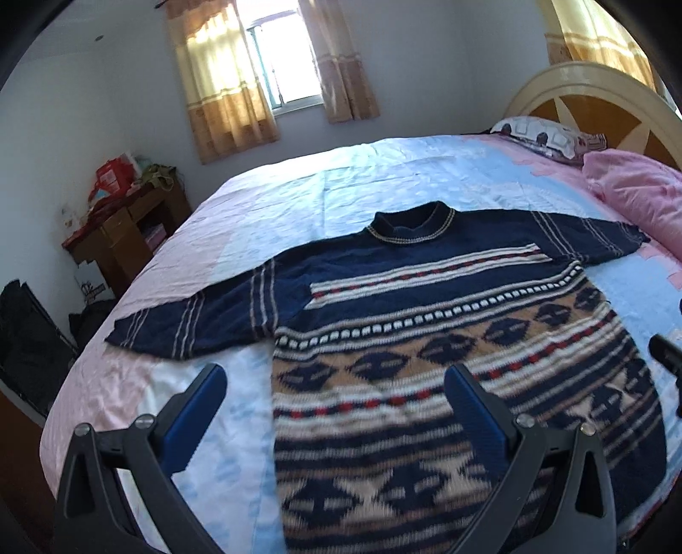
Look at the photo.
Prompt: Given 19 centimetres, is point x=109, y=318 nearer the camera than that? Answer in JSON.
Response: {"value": false}

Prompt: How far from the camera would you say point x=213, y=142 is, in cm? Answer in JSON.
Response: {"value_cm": 178.1}

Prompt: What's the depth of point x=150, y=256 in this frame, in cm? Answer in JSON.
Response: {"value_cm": 156.6}

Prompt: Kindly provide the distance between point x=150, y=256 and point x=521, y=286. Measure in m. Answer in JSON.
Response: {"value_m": 2.061}

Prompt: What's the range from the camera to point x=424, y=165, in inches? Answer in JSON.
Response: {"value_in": 29.6}

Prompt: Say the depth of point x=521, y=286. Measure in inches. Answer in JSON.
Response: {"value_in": 10.8}

